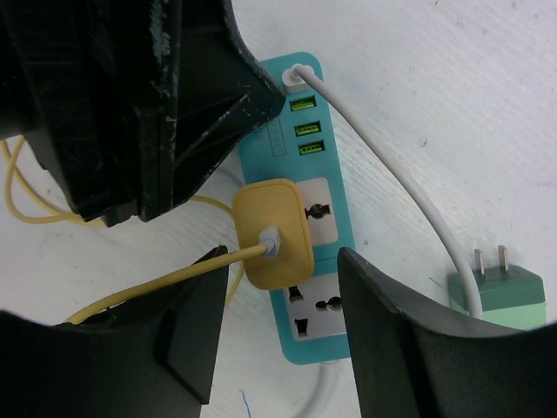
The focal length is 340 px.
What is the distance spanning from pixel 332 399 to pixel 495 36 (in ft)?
0.763

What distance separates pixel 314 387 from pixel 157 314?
0.564 ft

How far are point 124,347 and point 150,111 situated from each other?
0.171 ft

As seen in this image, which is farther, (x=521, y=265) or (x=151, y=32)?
(x=521, y=265)

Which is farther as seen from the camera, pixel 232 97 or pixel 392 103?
pixel 392 103

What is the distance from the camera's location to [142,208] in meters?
0.106

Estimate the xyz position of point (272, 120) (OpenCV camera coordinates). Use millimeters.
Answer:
(-6, -46, 168)

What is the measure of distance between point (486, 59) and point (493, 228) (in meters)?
0.094

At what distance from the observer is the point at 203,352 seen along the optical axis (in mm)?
104

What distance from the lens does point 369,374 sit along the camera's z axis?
0.311ft

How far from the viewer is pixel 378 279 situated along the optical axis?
0.338ft

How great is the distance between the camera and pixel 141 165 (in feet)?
0.299

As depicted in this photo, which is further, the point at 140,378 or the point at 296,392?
the point at 296,392

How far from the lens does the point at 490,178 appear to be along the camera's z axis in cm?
19.3

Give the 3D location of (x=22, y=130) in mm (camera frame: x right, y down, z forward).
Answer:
(-63, -20, 81)

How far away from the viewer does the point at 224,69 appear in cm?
10.9

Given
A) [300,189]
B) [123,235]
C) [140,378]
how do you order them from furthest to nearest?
1. [123,235]
2. [300,189]
3. [140,378]

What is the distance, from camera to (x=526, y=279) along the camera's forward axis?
0.577ft

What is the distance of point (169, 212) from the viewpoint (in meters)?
0.208

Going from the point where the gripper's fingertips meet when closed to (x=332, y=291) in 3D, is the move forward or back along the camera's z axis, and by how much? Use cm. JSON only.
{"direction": "forward", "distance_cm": 2.8}

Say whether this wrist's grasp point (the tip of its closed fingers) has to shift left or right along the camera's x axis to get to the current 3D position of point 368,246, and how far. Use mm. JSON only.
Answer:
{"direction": "right", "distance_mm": 50}

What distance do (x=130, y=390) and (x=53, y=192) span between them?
0.196 m

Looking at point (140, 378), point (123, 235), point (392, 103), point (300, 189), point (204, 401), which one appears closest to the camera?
point (140, 378)

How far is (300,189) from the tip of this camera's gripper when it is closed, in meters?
0.038

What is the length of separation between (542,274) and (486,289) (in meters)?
0.051

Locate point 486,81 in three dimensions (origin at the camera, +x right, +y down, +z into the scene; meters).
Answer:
(0.111, -0.073, 0.186)

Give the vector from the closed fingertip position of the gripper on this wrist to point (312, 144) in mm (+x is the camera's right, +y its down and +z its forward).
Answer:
(14, -52, 19)
